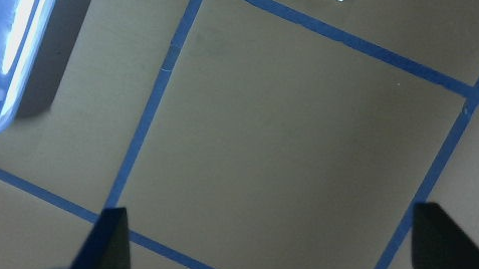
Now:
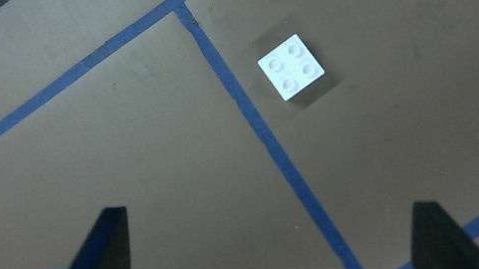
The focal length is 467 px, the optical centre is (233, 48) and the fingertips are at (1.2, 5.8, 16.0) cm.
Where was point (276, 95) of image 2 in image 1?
[330, 1]
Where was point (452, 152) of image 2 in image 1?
out of view
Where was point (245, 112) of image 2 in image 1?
[313, 28]
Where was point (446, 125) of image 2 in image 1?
out of view
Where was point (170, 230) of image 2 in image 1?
[307, 142]
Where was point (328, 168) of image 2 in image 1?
[397, 29]
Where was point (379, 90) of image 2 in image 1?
out of view
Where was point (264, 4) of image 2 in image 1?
out of view
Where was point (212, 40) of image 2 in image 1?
out of view
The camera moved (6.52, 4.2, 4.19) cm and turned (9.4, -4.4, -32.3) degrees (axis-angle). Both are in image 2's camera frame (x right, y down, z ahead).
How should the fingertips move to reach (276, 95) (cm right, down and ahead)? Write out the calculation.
Match in image 1: (330, 1)
Lens distortion: small
Without the rotation = (330, 1) rotated by (-9.4, 4.4, 32.3) degrees = (356, 144)
Parallax in x = 356 - 276 = 80 px
Pixels from centre = 356 - 233 = 123 px
Depth = (focal length · move right - pixels from centre · move ahead) / parallax = (467 · 6.52 - 123 · 4.19) / 80 = (3044.84 - 515.37) / 80 = 2529.47 / 80 = 31.6 cm
Right of the camera = (x - centre x) · depth / focal length = (276 - 233) · 31.6 / 467 = 2.9 cm
Down from the camera = (y - centre y) · depth / focal length = (95 - 48) · 31.6 / 467 = 3.2 cm
Offset = (right, down, depth) - fingertips = (2.9, 3.2, 31.6) - (1.2, 5.8, 16.0) = (1.7, -2.6, 15.6) cm
Between the fingers? no
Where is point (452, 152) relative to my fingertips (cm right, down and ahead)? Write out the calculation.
Match in image 1: out of view, so can't triangulate
Estimated depth ≈ 29.8 cm
Right of the camera = (x - centre x) · depth / focal length = (452 - 233) · 29.8 / 467 = 14.0 cm
Down from the camera = (y - centre y) · depth / focal length = (152 - 48) · 29.8 / 467 = 6.6 cm
Offset = (right, down, depth) - fingertips = (14.0, 6.6, 29.8) - (1.2, 5.8, 16.0) = (12.8, 0.8, 13.8) cm
Between the fingers? no
